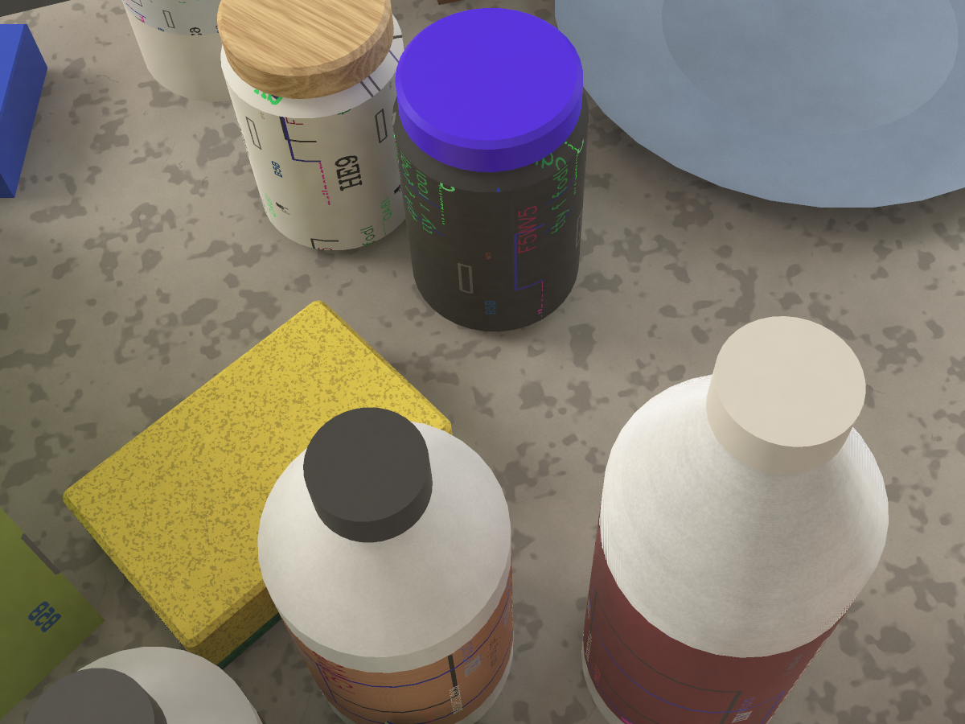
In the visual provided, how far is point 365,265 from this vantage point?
0.49 meters

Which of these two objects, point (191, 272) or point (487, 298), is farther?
point (191, 272)

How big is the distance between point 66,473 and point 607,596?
227 millimetres

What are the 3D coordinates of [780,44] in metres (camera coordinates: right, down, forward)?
(0.131, -0.139, 0.542)

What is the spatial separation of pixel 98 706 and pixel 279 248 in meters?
0.25

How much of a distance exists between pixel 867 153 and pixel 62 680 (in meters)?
0.37

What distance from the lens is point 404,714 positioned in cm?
36.4

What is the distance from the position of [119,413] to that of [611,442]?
185 millimetres

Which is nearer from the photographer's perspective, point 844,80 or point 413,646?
point 413,646

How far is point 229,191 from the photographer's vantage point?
515mm

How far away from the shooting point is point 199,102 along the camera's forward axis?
1.772 feet

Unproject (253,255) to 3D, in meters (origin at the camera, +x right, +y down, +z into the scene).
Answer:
(-0.092, -0.043, 0.498)

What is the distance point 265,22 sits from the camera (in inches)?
16.49

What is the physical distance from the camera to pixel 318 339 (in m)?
0.44

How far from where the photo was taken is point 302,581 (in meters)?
0.31

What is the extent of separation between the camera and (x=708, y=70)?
535mm

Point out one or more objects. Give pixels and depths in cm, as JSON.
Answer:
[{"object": "bottle", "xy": [393, 570], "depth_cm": 30.4}, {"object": "sponge", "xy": [225, 475], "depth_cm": 41.2}]
